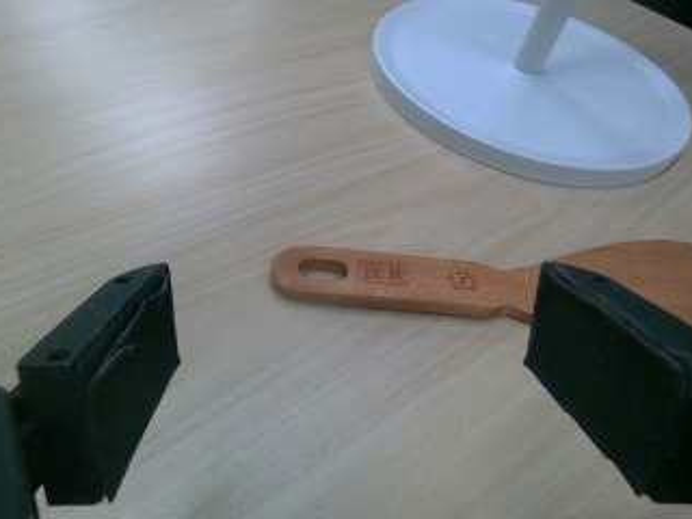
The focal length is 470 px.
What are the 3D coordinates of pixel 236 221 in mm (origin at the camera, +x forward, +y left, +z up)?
(204, 49, 17)

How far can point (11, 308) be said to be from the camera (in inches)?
6.29

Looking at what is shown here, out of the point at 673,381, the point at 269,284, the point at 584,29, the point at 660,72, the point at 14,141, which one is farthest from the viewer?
the point at 584,29

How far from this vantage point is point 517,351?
0.189m

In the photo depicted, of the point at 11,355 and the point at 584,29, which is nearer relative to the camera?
the point at 11,355

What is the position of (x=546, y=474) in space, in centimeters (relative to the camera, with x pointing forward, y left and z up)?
(16.0, -6.6, -7.1)

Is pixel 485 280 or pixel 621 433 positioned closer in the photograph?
pixel 621 433

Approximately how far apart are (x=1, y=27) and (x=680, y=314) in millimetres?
394

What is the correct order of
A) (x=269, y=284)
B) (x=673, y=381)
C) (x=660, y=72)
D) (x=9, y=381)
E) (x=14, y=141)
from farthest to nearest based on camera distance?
(x=660, y=72)
(x=14, y=141)
(x=269, y=284)
(x=9, y=381)
(x=673, y=381)

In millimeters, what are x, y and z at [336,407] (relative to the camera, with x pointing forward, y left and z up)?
(161, 4, -51)

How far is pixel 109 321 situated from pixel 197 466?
0.292 feet

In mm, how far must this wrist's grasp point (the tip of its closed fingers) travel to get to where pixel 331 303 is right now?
74

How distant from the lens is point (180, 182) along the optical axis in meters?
0.212

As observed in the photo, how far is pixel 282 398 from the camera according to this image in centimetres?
15.9

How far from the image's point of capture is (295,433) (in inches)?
6.01

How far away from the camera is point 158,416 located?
14.8cm

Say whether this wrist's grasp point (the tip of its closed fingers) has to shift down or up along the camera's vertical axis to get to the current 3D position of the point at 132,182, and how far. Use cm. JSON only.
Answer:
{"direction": "up", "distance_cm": 4.2}

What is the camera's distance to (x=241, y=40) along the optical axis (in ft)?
0.988

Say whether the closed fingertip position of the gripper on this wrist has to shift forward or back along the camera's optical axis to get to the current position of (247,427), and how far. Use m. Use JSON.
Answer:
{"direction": "forward", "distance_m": 0.038}

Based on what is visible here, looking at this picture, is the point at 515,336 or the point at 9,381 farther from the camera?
the point at 515,336

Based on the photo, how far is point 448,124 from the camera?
26.0 centimetres

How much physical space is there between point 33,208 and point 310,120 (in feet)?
0.475

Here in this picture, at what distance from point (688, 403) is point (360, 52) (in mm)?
297

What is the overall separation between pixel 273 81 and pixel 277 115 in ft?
0.113

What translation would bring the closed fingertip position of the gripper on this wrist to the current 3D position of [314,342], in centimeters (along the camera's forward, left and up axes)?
(6.2, 1.3, -2.5)

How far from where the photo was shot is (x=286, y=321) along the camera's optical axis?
0.178m

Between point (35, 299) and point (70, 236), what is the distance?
0.031 m
